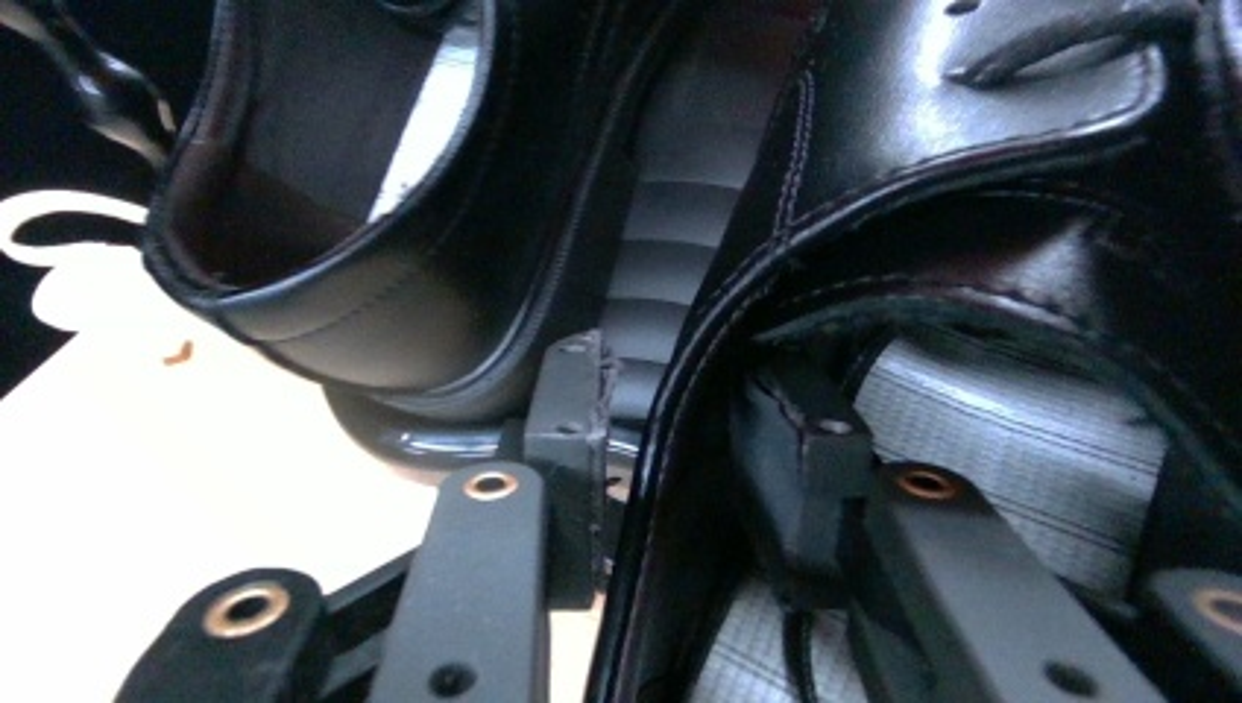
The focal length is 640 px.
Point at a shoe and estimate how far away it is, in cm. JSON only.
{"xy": [382, 235], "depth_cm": 11.9}
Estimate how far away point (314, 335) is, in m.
0.127
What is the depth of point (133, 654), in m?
0.282
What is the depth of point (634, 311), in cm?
19.2
